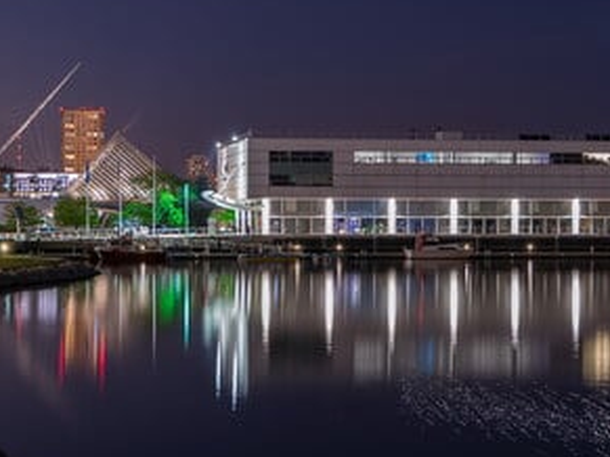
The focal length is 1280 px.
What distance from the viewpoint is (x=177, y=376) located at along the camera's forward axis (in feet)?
164

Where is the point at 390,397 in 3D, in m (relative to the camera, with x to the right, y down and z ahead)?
(2.83, 5.67, 44.47)

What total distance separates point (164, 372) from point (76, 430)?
1330cm

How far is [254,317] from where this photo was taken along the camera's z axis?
76.1m

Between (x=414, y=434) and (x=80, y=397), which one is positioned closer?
(x=414, y=434)

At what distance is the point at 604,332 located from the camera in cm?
6786

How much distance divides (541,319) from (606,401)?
104 feet

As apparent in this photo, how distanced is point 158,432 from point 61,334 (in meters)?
27.5

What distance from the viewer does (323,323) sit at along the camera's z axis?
72123 millimetres

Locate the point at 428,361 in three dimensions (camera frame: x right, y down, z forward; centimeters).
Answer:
(507, 551, 5495)

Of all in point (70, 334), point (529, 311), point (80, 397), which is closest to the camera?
point (80, 397)

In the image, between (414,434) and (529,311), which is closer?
(414,434)

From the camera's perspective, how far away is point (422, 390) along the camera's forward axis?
46.0m

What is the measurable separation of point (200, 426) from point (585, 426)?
11.3m

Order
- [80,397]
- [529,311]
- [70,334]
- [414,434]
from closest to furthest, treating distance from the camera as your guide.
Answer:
[414,434] < [80,397] < [70,334] < [529,311]

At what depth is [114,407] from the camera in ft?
139

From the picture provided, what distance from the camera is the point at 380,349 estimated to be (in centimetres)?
5959

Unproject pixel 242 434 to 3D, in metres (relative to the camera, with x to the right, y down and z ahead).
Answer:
(-1.85, 5.87, 37.25)

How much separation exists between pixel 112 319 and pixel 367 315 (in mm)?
15512

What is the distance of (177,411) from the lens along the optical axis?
41.5m

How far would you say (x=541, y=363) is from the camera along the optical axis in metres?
54.4

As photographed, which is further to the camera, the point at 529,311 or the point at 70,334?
the point at 529,311

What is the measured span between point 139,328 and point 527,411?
31.4 meters
